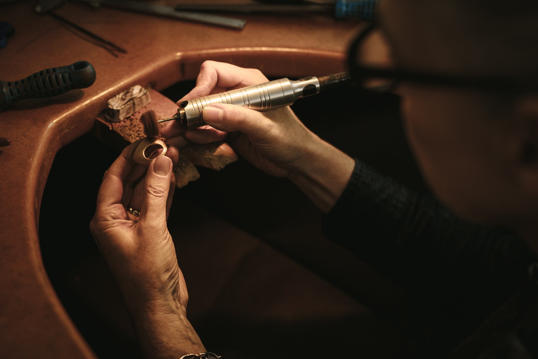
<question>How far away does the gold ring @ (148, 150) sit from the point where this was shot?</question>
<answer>13.7in</answer>
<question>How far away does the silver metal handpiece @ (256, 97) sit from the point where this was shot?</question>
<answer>13.6in</answer>
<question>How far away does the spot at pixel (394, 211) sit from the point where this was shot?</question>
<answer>15.9in</answer>
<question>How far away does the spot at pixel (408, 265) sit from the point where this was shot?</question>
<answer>15.6in</answer>
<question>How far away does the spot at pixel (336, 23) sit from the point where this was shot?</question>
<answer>20.2in</answer>
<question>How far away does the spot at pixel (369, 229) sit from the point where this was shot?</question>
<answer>15.9in</answer>
